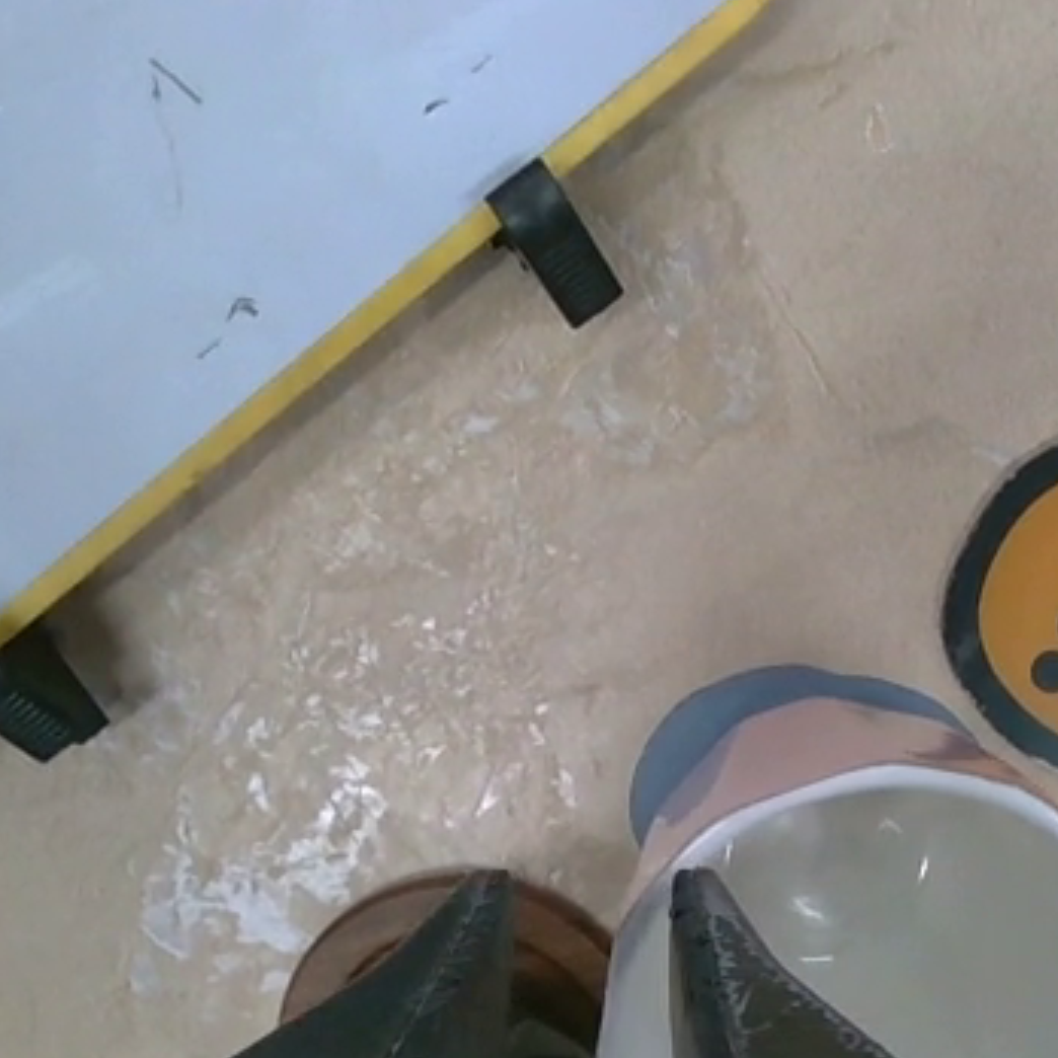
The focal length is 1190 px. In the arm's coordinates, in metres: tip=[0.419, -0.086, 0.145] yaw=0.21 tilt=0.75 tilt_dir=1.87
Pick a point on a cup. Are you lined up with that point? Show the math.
Cup: pixel (895, 861)
Where the gripper would land if lowered vertically: (655, 760)
Gap right in the picture ≈ 0.054 m
Gap up in the picture ≈ -0.021 m
Picture right, in the arm's axes = (cos(yaw), sin(yaw)) = (cos(0.21), sin(0.21)) = (0.978, 0.208)
Picture up, in the arm's axes = (-sin(yaw), cos(yaw)) = (-0.208, 0.978)
Move = gap right × picture right + gap up × picture up = 0.054 × (0.978, 0.208) + (-0.021) × (-0.208, 0.978) = (0.057, -0.009) m
Target = tip + move = (0.419, -0.086) + (0.057, -0.009) = (0.476, -0.095) m
Distance to move = √(0.057² + (-0.009)²) = 0.058 m
Lined up (within 0.02 m)? 0.058 ≥ 0.02, so no
